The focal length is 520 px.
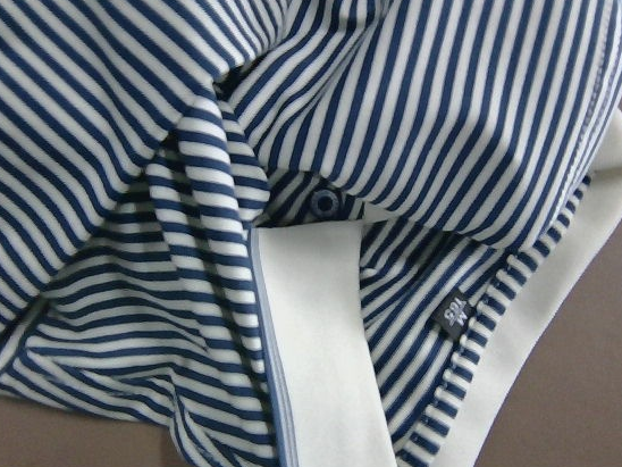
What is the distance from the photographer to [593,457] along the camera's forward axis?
19.6 cm

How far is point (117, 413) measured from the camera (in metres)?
0.17

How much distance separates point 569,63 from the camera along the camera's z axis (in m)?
0.16

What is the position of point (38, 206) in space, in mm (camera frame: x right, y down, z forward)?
(-79, -8, 152)

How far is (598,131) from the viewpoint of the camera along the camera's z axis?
17.3 cm

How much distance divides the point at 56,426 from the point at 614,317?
20.8 centimetres

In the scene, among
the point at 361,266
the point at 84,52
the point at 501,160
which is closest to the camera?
the point at 84,52

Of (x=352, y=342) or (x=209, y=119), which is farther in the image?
(x=352, y=342)

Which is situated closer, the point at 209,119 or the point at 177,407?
the point at 209,119

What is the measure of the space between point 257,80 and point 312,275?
6.2 cm

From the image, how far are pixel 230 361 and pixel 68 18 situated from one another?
103 mm

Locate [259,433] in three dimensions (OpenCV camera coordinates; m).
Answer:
(-0.015, 0.059, 0.154)

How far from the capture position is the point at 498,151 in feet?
0.52

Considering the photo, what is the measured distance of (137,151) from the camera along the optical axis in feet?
0.48

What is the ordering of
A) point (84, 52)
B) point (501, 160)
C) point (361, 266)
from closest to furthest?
point (84, 52) < point (501, 160) < point (361, 266)

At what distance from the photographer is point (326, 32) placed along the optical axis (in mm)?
158

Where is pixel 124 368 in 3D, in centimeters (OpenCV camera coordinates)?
(-6.0, 4.4, 16.9)

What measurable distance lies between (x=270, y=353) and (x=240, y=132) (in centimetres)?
6.6

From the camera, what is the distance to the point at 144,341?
172 millimetres

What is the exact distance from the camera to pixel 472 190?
0.546 feet

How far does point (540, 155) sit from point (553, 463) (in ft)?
0.38

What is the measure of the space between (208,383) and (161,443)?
0.03 metres

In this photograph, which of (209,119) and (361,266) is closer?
(209,119)
